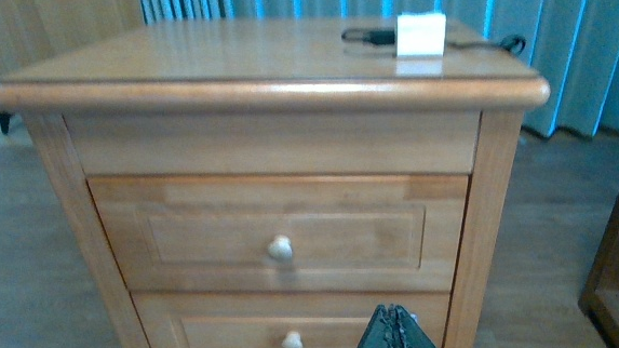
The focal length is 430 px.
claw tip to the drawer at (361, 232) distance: 34.1 centimeters
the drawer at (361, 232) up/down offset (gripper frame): 16.3 centimeters down
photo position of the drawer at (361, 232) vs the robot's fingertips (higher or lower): higher
